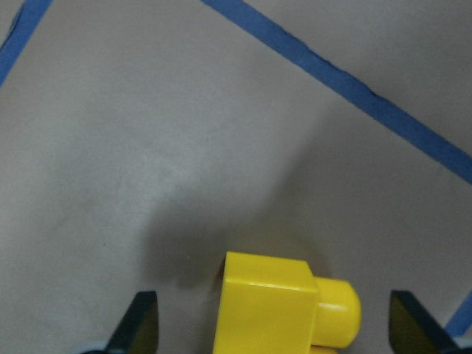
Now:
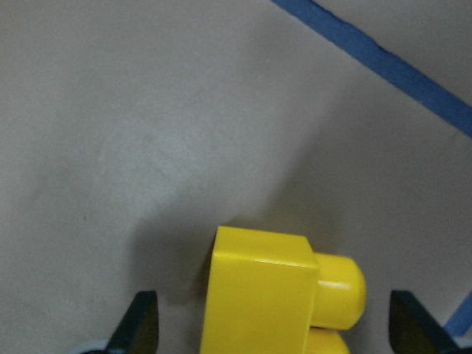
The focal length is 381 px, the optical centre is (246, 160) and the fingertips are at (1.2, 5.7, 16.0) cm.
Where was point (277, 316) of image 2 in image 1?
[282, 335]
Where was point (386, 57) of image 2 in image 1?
[378, 101]
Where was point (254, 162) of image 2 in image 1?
[259, 193]
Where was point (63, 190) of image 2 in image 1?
[86, 219]
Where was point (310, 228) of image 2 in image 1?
[309, 252]
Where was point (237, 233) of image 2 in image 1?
[245, 259]
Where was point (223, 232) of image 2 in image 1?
[232, 258]
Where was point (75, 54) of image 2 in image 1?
[100, 97]
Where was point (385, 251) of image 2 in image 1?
[378, 275]
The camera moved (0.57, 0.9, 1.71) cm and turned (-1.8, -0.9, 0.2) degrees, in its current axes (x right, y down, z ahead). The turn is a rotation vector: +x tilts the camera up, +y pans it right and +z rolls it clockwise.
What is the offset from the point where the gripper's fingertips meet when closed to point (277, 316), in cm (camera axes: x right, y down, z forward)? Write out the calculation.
In image 1: (282, 335)
Lens distortion: small
Without the rotation = (282, 335) rotated by (1.8, 0.9, -0.2) degrees = (288, 321)
Disparity in x = 288 - 277 = 11 px
Pixels from centre = 288 - 246 = 42 px
Depth = (focal length * move right - pixels from centre * move ahead) / disparity = (381 * 0.57 - 42 * 1.71) / 11 = (217.17 - 71.82) / 11 = 145.35 / 11 = 13.2 cm
Right of the camera = (x - centre x) * depth / focal length = (277 - 246) * 13.2 / 381 = 1.1 cm
Down from the camera = (y - centre y) * depth / focal length = (316 - 160) * 13.2 / 381 = 5.4 cm
Offset = (right, down, depth) - fingertips = (1.1, 5.4, 13.2) - (1.2, 5.7, 16.0) = (-0.1, -0.3, -2.8) cm
If I closed now, would that point be between the fingertips? maybe
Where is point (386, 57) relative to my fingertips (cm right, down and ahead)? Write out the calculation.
In image 1: (378, 101)
Lens distortion: small
Without the rotation = (378, 101) rotated by (1.8, 0.9, -0.2) degrees = (385, 88)
Disparity in y = 88 - 57 = 31 px
Pixels from centre = 88 - 160 = -72 px
Depth = (focal length * move down - pixels from centre * move ahead) / disparity = (381 * 0.9 - (-72) * 1.71) / 31 = (342.9 - (-123.12)) / 31 = 466.02 / 31 = 15.0 cm
Right of the camera = (x - centre x) * depth / focal length = (386 - 246) * 15.0 / 381 = 5.5 cm
Down from the camera = (y - centre y) * depth / focal length = (57 - 160) * 15.0 / 381 = -4.1 cm
Offset = (right, down, depth) - fingertips = (5.5, -4.1, 15.0) - (1.2, 5.7, 16.0) = (4.3, -9.8, -1.0) cm
If I closed now, would that point be between the fingertips? no
